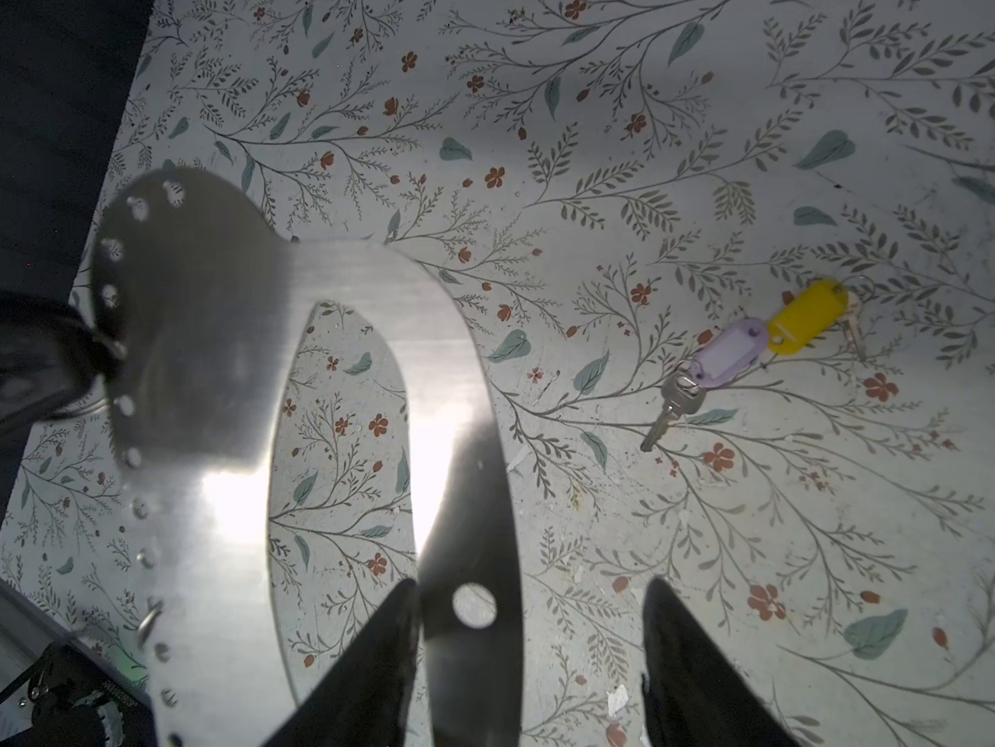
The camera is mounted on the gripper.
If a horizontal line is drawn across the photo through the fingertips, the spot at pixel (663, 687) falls below it.
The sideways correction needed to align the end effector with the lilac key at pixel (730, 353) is 114 mm to the right.
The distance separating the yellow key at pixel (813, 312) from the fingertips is 227 mm.
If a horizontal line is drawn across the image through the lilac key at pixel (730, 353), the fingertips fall below it.
